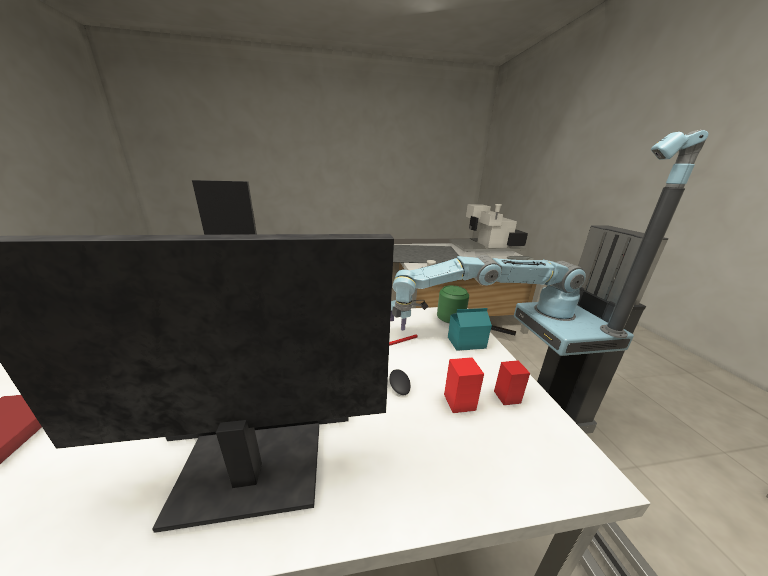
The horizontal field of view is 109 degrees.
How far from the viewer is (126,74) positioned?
4365mm

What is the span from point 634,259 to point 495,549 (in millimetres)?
1274

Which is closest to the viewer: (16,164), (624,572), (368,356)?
(368,356)

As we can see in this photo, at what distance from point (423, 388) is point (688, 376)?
261.8 cm

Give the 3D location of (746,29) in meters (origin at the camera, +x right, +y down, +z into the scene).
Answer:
(2.723, -1.941, 2.064)

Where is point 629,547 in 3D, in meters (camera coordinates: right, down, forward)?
(1.000, 1.057, 1.119)

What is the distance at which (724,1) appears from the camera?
2174mm

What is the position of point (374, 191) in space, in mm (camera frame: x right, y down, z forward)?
(-196, -1988, 5662)

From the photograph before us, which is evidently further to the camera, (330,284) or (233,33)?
(233,33)

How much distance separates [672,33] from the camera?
2513mm

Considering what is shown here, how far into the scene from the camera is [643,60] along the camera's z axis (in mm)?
2754

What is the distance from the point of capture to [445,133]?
17.848 feet

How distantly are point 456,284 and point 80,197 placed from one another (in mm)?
5355

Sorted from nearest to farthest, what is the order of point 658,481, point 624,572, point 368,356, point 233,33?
point 368,356 → point 624,572 → point 658,481 → point 233,33

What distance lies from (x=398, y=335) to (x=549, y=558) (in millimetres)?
811

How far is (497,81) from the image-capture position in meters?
5.21

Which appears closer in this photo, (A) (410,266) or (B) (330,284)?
(B) (330,284)

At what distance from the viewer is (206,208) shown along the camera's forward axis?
275.1 cm

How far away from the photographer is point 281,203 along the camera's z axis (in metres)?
5.47

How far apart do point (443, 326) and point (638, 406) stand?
1.69 meters

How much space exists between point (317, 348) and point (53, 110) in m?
5.75

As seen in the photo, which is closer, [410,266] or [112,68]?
[410,266]

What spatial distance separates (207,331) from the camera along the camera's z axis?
46.3cm
